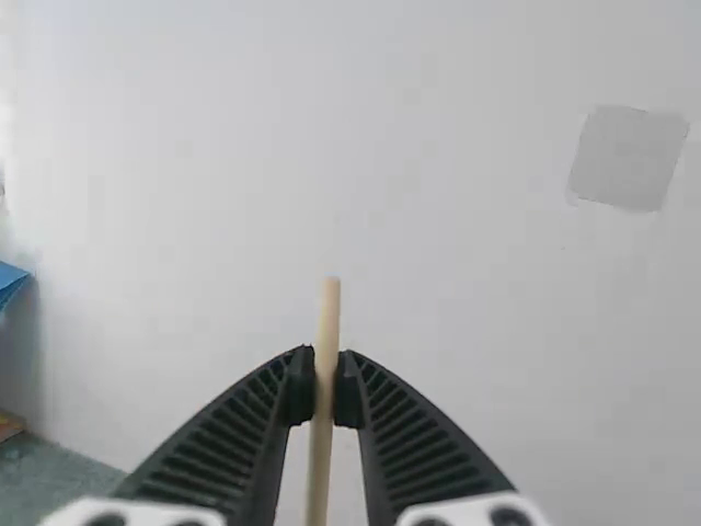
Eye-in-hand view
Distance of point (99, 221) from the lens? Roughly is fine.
18 inches.
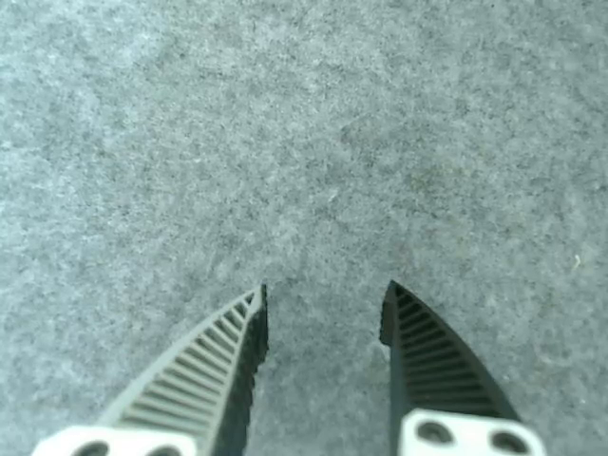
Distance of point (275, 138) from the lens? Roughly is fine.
6 inches.
